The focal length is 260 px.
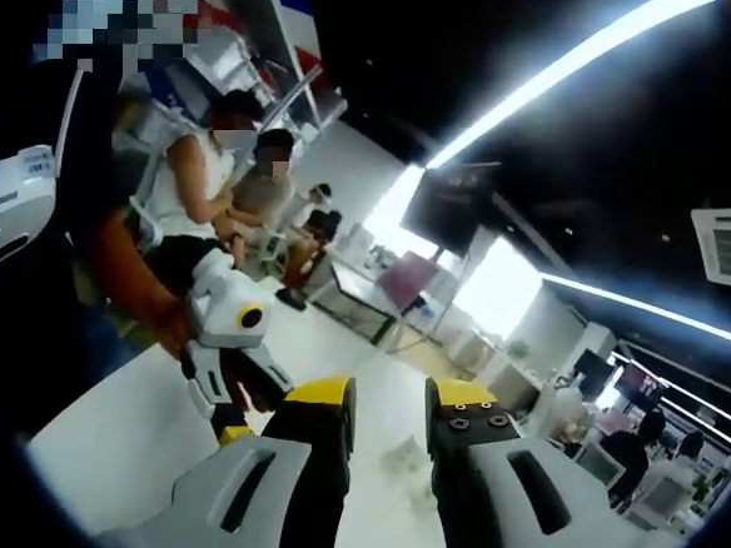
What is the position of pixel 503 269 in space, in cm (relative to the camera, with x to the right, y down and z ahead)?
(291.0, -6.5, 508.0)

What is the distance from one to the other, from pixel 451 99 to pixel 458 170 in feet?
6.913

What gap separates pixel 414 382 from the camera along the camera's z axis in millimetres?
797

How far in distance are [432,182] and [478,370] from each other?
4475 millimetres

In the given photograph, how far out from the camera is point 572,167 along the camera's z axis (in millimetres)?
1930

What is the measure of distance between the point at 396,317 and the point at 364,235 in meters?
1.680

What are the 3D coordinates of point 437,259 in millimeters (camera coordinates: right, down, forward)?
(303, -60, 1091)

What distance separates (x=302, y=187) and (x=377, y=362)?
14.881 ft

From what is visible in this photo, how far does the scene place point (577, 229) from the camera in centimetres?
283.7

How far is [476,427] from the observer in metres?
0.067

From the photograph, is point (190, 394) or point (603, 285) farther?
point (603, 285)

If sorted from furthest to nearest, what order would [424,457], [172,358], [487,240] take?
[487,240]
[424,457]
[172,358]

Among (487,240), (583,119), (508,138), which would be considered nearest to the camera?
(583,119)

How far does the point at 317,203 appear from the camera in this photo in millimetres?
3002

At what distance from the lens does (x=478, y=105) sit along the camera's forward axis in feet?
7.080

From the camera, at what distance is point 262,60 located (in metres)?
1.761

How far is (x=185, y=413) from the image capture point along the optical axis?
0.768 feet

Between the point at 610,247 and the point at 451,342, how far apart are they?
3.498 metres

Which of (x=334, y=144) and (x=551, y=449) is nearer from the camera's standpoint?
(x=551, y=449)

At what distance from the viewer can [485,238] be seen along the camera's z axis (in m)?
5.012

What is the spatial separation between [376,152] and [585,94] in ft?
13.132

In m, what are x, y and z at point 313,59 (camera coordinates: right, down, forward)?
(-0.685, -2.514, 2.342)

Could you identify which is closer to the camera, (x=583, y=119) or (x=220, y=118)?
(x=220, y=118)
